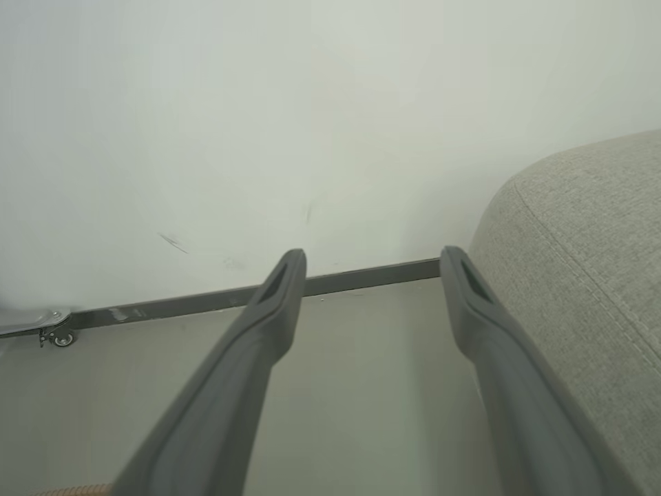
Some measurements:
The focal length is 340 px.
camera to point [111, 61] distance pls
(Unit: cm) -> Approximately 51.1 centimetres.
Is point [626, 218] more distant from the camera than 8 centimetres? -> yes
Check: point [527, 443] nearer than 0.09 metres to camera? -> yes
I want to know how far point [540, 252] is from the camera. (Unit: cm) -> Point [540, 252] sits about 22.8 centimetres away.
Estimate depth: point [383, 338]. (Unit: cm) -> Close to 60.1 centimetres.
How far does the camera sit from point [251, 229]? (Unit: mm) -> It's roughly 650 millimetres from the lens.
